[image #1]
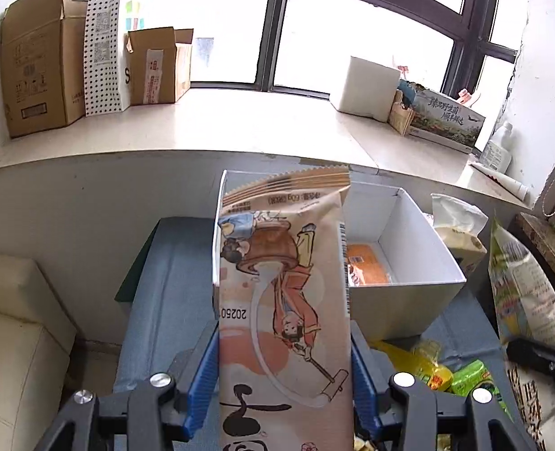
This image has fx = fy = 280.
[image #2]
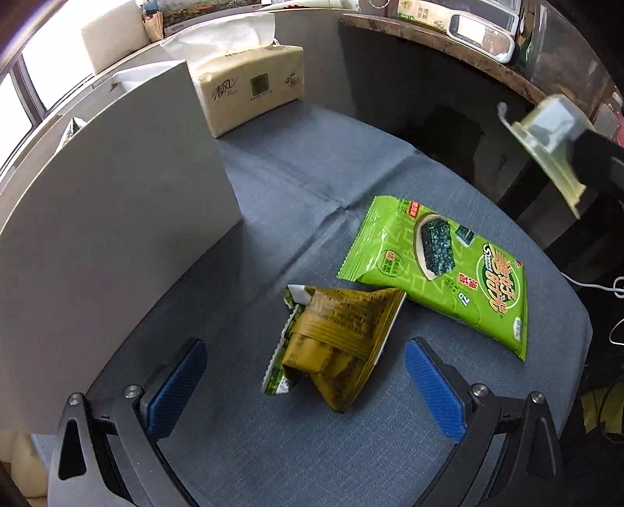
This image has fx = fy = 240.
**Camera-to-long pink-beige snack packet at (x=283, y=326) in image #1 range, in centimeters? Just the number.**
10.3

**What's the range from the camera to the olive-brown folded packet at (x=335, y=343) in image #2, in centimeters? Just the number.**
10.2

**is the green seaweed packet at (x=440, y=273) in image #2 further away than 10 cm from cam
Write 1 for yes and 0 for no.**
1

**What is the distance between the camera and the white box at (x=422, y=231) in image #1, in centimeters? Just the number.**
36.4

